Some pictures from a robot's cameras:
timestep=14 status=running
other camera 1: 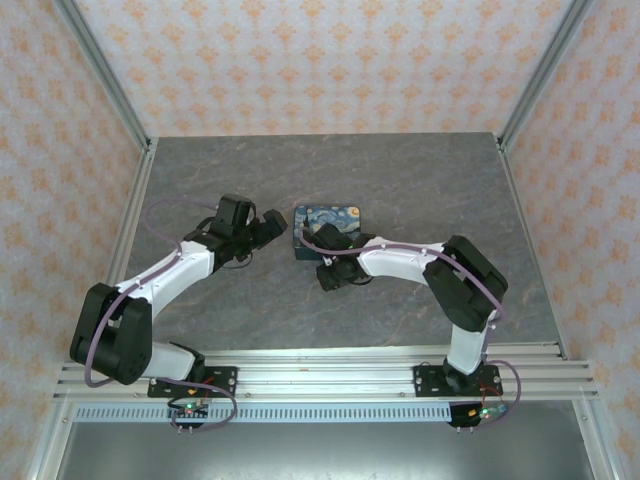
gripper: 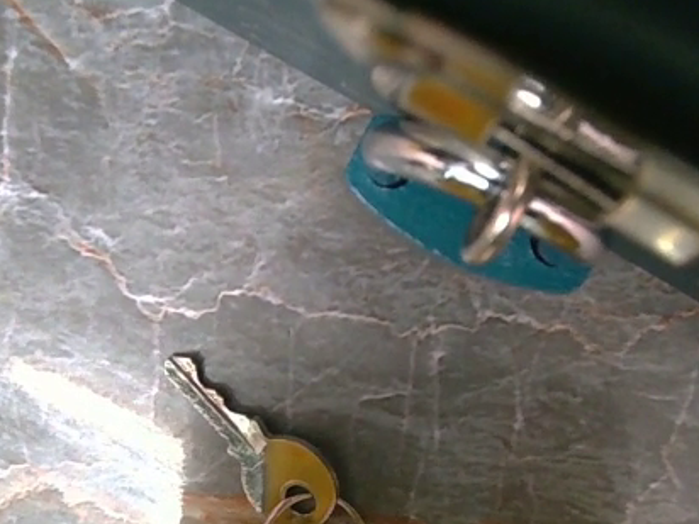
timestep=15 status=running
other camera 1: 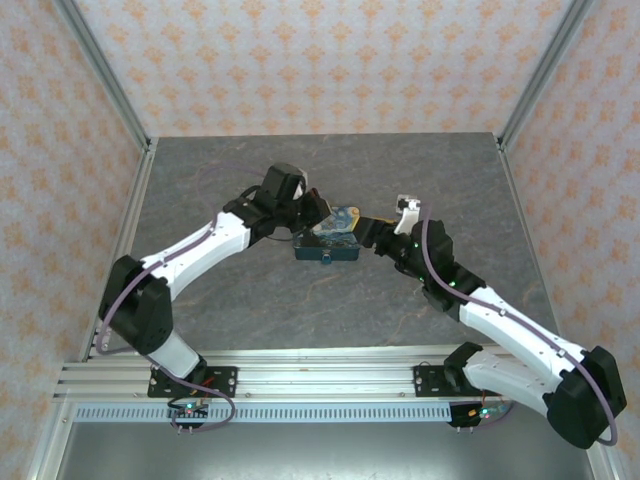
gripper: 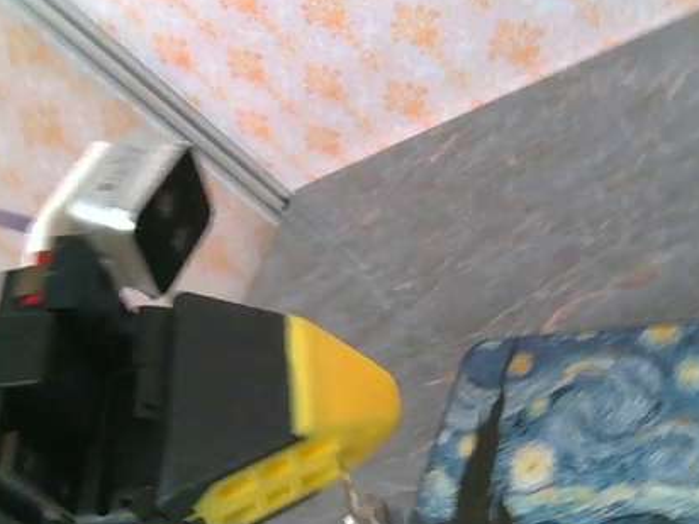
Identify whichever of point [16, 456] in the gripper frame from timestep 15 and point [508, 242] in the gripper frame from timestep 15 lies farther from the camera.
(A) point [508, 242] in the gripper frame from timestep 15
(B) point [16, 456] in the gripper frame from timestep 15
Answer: (A) point [508, 242] in the gripper frame from timestep 15
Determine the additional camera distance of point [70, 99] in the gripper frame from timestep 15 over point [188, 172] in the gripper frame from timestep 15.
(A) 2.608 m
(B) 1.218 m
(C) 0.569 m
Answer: (C) 0.569 m
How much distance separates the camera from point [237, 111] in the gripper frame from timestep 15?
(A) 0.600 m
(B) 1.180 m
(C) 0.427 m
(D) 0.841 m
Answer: (D) 0.841 m
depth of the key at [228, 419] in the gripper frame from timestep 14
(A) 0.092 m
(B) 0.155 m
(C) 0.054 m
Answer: (A) 0.092 m
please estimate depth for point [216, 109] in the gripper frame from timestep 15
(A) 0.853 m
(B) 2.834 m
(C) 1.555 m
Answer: (A) 0.853 m
